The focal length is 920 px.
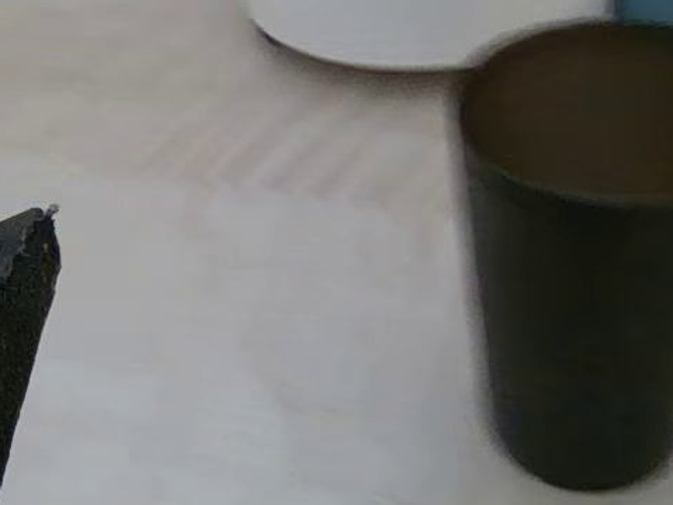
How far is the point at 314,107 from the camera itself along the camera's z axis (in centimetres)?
46.8

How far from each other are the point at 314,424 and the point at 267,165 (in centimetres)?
16.1

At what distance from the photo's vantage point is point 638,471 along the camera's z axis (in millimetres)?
269

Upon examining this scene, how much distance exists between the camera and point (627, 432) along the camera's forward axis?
0.253 meters

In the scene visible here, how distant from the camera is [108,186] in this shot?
441 millimetres

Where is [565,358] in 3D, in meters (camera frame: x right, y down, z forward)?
(0.058, 0.027, 0.233)

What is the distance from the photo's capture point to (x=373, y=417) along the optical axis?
308 mm

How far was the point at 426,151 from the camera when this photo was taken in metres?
0.425

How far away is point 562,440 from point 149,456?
0.450 ft

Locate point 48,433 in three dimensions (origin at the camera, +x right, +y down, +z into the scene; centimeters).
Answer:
(-10.3, 6.5, 32.1)

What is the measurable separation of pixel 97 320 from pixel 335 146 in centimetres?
14.3

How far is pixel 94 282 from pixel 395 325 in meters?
0.133

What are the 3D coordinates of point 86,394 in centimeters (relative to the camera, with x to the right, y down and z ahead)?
(-9.3, 5.3, 33.4)

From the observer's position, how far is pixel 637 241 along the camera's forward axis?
0.657 feet

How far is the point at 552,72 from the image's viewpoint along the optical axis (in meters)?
0.246

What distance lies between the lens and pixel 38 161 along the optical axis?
46.9cm

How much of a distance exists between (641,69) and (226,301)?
18.6cm

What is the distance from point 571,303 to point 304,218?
0.640 feet
